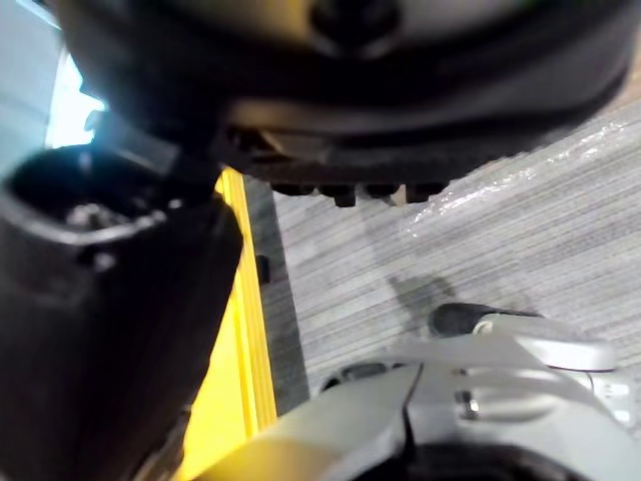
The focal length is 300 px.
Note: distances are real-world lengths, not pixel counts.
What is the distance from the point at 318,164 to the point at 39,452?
6.8 centimetres

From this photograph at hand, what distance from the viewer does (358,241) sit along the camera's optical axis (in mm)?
737

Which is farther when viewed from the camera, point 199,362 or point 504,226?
point 504,226

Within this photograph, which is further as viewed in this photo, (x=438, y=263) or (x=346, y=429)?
(x=438, y=263)

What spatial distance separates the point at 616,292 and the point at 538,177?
24.2cm

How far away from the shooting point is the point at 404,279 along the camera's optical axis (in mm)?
667

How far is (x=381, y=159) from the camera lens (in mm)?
65

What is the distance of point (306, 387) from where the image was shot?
705 mm

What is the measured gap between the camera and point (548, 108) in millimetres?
55

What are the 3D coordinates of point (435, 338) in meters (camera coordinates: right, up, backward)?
(0.221, -0.185, -0.611)

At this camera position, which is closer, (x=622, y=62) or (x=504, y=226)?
(x=622, y=62)

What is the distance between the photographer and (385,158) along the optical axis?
65 millimetres

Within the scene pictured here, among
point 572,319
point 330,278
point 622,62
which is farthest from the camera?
point 330,278

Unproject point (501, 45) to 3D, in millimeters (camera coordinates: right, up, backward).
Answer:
(26, 30, -44)

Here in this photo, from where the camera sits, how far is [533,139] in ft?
0.202

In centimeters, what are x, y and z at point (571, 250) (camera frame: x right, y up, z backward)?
(44.5, -0.6, -54.5)

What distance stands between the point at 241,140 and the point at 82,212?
0.092ft

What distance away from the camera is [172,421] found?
66mm

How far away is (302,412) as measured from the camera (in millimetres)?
80

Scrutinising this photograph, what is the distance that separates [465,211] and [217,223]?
0.661m

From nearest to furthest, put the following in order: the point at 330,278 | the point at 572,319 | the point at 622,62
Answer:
the point at 622,62 < the point at 572,319 < the point at 330,278

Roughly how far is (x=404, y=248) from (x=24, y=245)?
67.6 centimetres

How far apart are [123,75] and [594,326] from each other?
27.16 inches
